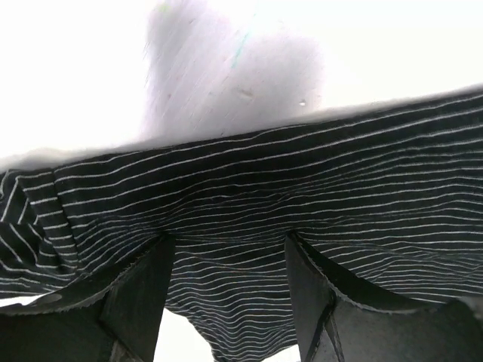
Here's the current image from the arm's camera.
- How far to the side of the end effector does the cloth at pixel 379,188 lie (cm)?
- 6.3 cm to the right.
